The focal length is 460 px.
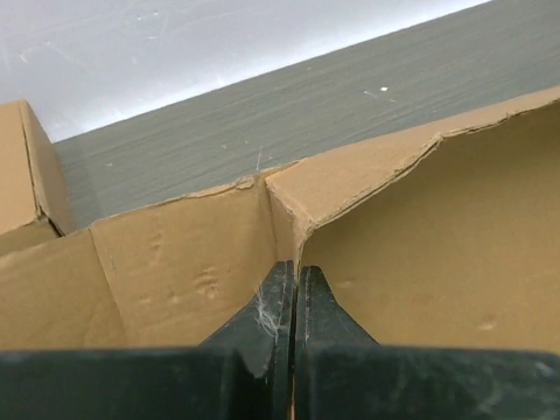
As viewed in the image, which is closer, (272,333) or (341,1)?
(272,333)

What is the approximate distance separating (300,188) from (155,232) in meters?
0.06

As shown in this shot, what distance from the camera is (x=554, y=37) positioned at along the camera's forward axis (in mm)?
514

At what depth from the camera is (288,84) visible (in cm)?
50.3

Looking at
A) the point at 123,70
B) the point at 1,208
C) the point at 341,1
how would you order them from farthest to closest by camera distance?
the point at 341,1 > the point at 123,70 > the point at 1,208

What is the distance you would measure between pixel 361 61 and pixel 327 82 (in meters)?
0.06

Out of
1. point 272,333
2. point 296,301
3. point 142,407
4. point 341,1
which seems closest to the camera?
point 142,407

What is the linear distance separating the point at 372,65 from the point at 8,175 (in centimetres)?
37.4

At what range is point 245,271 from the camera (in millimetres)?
183

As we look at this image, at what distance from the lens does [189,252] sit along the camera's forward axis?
0.597 ft

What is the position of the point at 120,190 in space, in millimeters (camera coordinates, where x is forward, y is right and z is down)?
(406, -140, -17)

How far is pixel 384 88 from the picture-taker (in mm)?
478

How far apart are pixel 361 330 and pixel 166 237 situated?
0.11m

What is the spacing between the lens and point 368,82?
0.49 metres

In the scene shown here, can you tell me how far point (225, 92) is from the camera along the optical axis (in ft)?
1.66

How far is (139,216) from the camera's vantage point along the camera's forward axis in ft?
0.58

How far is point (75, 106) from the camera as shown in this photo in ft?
1.60

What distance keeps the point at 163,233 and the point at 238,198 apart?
33 millimetres

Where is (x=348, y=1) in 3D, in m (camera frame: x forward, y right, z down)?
(0.545, 0.081, -0.248)

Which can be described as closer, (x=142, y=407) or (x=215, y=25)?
(x=142, y=407)

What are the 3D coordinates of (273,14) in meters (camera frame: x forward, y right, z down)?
(0.518, -0.007, -0.220)

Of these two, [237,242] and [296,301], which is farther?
[237,242]
